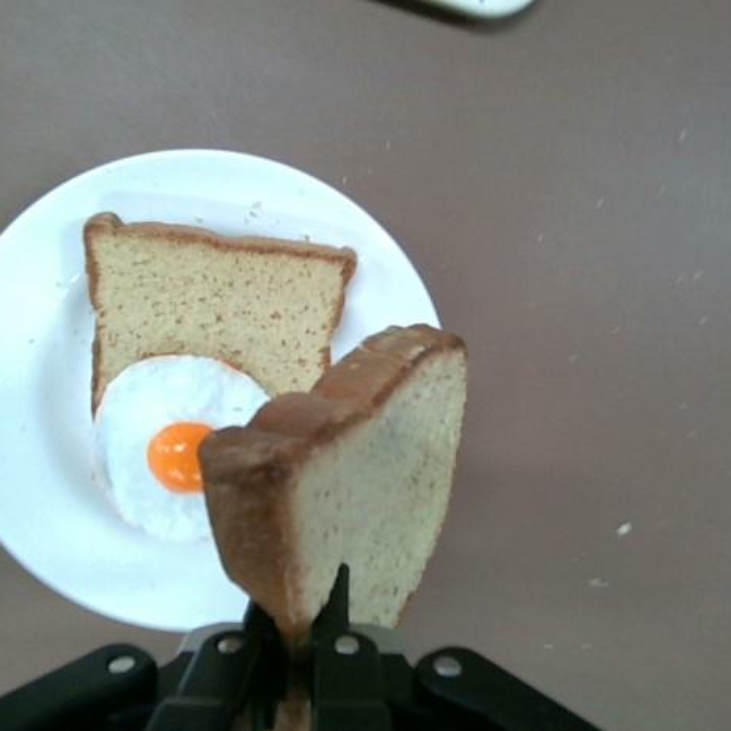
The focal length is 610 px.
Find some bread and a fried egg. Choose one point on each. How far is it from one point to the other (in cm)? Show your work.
Bread: at (253, 302), depth ≈ 26.8 cm
Fried egg: at (162, 404), depth ≈ 26.6 cm
Difference in the image plane ≈ 6.0 cm
Depth difference = 26.8 - 26.6 = 0.2 cm
Straight-line distance = √(difference in the image plane² + depth difference²) = √(6.0² + 0.2²) = 6.0 cm
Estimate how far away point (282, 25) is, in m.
0.29
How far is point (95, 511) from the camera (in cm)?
30.6
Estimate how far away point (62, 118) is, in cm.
28.3
